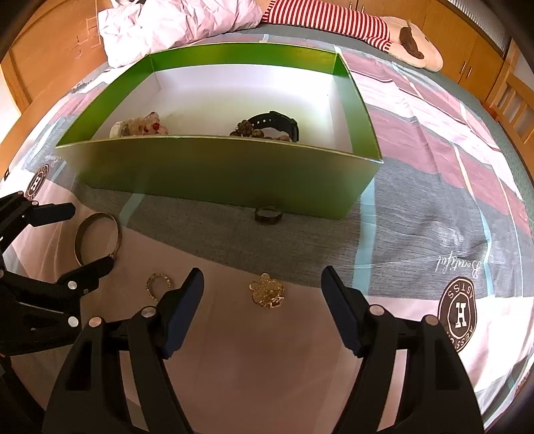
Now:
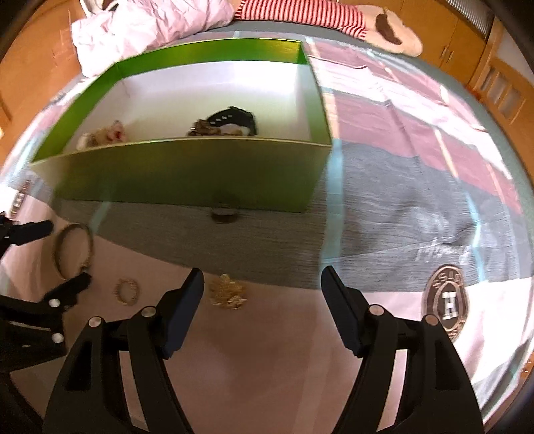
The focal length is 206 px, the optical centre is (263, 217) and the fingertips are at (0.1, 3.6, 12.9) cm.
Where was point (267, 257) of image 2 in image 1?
[307, 260]
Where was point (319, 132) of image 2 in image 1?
[366, 146]
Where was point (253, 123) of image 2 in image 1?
[297, 130]
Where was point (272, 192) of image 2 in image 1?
[318, 198]
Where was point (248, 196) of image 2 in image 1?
[291, 200]
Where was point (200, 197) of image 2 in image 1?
[243, 198]
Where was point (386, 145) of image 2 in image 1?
[411, 161]
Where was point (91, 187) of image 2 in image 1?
[122, 177]
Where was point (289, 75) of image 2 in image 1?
[324, 84]
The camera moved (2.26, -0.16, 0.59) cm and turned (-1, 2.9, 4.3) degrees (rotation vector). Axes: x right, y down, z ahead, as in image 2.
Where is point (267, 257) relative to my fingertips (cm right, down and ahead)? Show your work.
Same point in image 1: (307, 260)
Lens distortion: small
Without the rotation = (307, 260) rotated by (1, -2.9, -4.3) degrees = (299, 253)
Shift in x = 299 - 267 = 32 px
Pixels from centre = 299 - 263 = 36 px
Depth = (focal length * move right - pixels from centre * move ahead) / shift = (206 * 2.26 - 36 * 0.59) / 32 = (465.56 - 21.24) / 32 = 444.32 / 32 = 13.9 cm
Right of the camera = (x - centre x) * depth / focal length = (267 - 263) * 13.9 / 206 = 0.3 cm
Down from the camera = (y - centre y) * depth / focal length = (257 - 217) * 13.9 / 206 = 2.7 cm
From the fingertips = (right, down, depth) - fingertips = (0.3, 2.7, 13.9) - (0.1, 3.6, 12.9) = (0.2, -0.9, 1.0) cm
Would the fingertips close on that exact spot? maybe
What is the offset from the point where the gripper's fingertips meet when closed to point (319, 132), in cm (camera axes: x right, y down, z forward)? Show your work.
Same point in image 1: (366, 146)
Lens distortion: too large to triangulate
Depth by eye: about 11.2 cm
Right of the camera: about 3.3 cm
Down from the camera: about -5.1 cm
From the fingertips = (right, down, depth) - fingertips = (3.3, -5.1, 11.2) - (0.1, 3.6, 12.9) = (3.2, -8.7, -1.7) cm
Would the fingertips close on that exact spot? no
